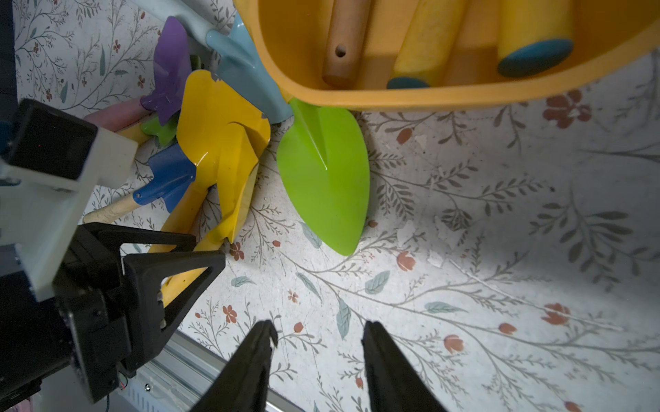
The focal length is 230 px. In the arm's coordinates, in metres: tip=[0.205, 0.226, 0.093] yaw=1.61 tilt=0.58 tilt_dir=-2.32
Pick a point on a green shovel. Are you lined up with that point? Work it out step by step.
Green shovel: at (325, 178)
Where the gripper would land: (369, 267)
Gap right in the image ≈ -0.036 m
Gap up in the image ≈ 0.061 m
Image right, in the arm's axes = (cos(yaw), sin(yaw)) = (cos(1.61), sin(1.61)) = (-0.039, 0.999)
Image up, in the arm's axes = (-sin(yaw), cos(yaw)) = (-0.999, -0.039)
Move = gap right × image right + gap up × image up = -0.036 × (-0.039, 0.999) + 0.061 × (-0.999, -0.039) = (-0.060, -0.038) m
Target = tip + move = (0.205, 0.226) + (-0.060, -0.038) = (0.145, 0.188) m
Length of the move = √((-0.060)² + (-0.038)²) = 0.071 m
Lined up (within 0.02 m)? 0.071 ≥ 0.02, so no
